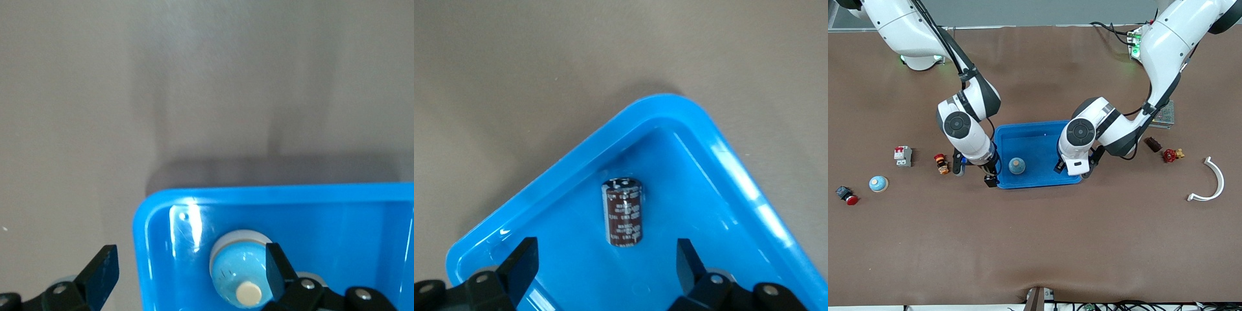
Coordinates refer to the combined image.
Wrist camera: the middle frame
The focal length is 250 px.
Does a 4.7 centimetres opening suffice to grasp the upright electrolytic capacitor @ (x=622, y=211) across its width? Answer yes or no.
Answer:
Yes.
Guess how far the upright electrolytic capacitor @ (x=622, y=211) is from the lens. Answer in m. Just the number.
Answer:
0.179
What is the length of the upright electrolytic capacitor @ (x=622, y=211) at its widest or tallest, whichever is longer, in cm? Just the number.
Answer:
5.2
